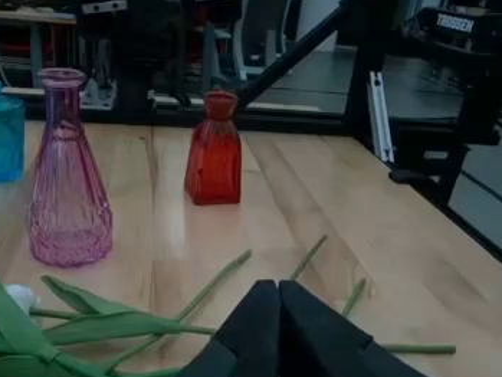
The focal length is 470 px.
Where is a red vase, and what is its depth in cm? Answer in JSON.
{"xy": [213, 167], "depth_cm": 48.3}
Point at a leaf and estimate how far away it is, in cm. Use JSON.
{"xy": [22, 333], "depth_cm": 27.1}
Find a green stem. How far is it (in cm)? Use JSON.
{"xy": [299, 269], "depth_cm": 40.7}
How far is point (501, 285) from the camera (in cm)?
42.2
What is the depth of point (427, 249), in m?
0.467
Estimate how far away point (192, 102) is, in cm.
76.3
